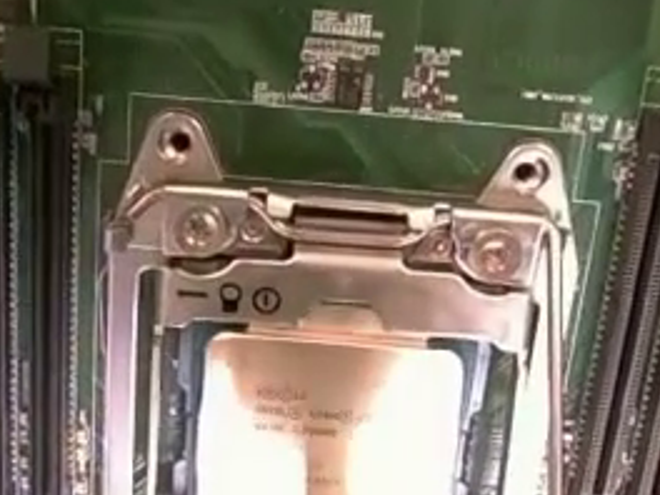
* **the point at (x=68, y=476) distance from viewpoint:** 6.6 in
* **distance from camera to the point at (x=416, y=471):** 6.4 in
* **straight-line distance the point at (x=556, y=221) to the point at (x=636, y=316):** 0.8 in
